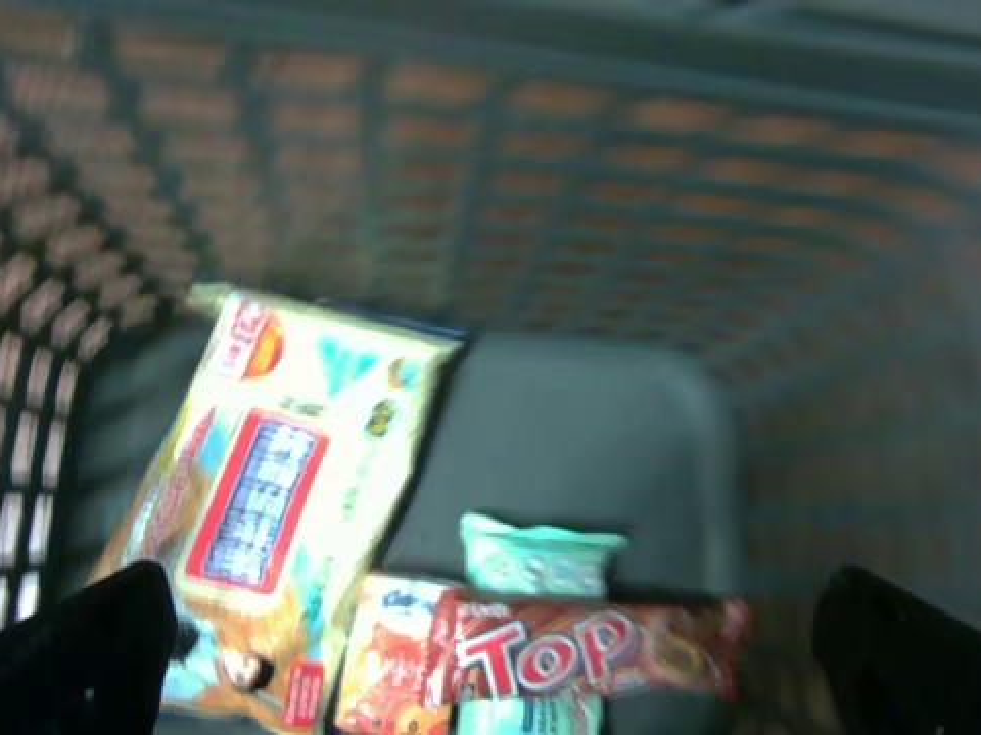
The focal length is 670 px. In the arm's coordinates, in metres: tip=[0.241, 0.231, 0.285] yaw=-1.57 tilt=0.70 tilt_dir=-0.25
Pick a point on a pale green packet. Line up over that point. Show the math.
Pale green packet: pixel (542, 560)
Spot straight below the gripper: (386, 540)
Gap right in the picture ≈ 0.081 m
Gap up in the picture ≈ -0.010 m
Picture right, in the arm's axes = (cos(yaw), sin(yaw)) = (cos(-1.57), sin(-1.57)) = (0.001, -1.000)
Picture up, in the arm's axes = (-sin(yaw), cos(yaw)) = (1.000, 0.001)
Move = gap right * picture right + gap up * picture up = 0.081 * (0.001, -1.000) + (-0.010) * (1.000, 0.001) = (-0.010, -0.081) m
Goal = tip + move = (0.241, 0.231) + (-0.010, -0.081) = (0.231, 0.150) m
Length of the move = sqrt((-0.010)^2 + (-0.081)^2) = 0.082 m
Already lined up (within 0.02 m)? 0.082 >= 0.02, so no
